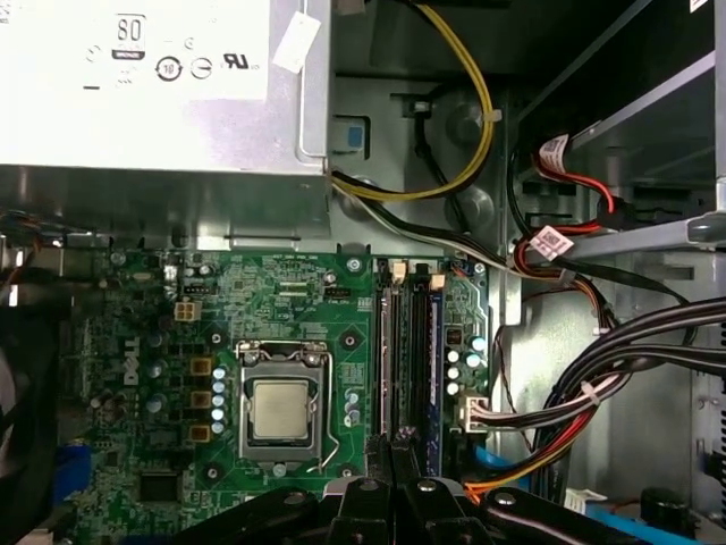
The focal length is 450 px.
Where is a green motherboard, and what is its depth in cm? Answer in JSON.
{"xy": [222, 369], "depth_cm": 24.5}
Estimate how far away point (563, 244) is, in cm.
18.6
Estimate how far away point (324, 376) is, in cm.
25.4
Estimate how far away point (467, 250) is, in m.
0.26
